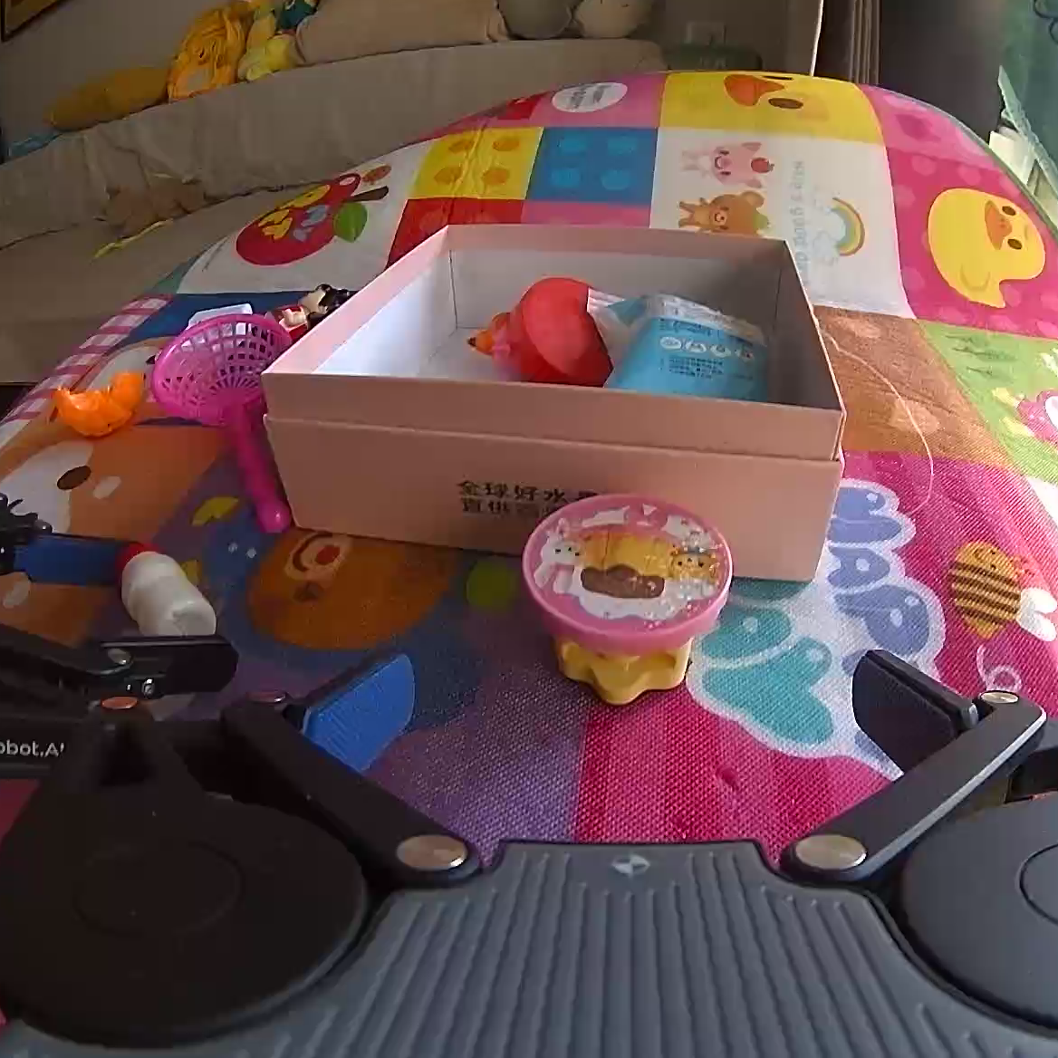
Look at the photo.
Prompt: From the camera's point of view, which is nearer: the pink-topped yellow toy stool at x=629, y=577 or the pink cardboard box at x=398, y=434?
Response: the pink-topped yellow toy stool

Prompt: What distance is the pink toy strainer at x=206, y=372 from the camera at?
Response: 32.4 centimeters

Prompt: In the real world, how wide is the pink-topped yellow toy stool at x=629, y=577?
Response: 5.3 centimeters

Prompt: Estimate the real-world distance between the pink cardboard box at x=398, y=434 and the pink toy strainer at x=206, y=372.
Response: 20.2 centimeters

